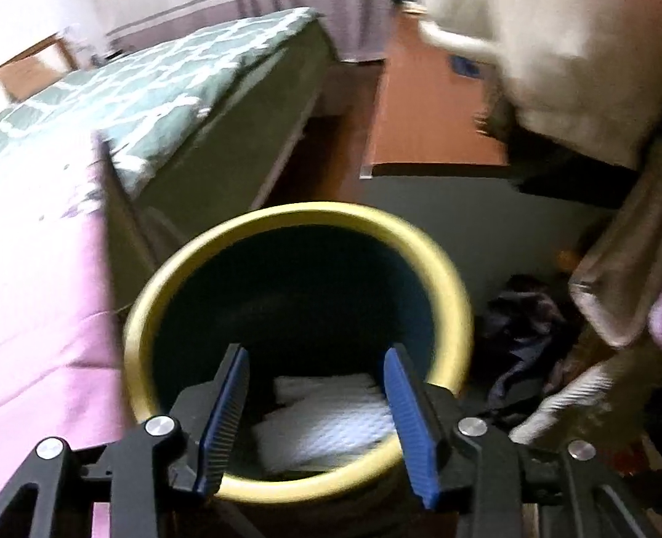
The spot at pixel (x=332, y=210) is at a depth of 30 cm.
In the depth comparison of the spot at pixel (x=306, y=44) and the spot at pixel (x=316, y=314), the closer one is the spot at pixel (x=316, y=314).
Given the spot at pixel (x=244, y=95) and the spot at pixel (x=545, y=339), the farther one from the lens is the spot at pixel (x=244, y=95).
As far as I can tell, the spot at pixel (x=343, y=27) is 236 cm from the camera.
Taking depth into account, the spot at pixel (x=316, y=314) and the spot at pixel (x=343, y=27) are 269 cm apart.
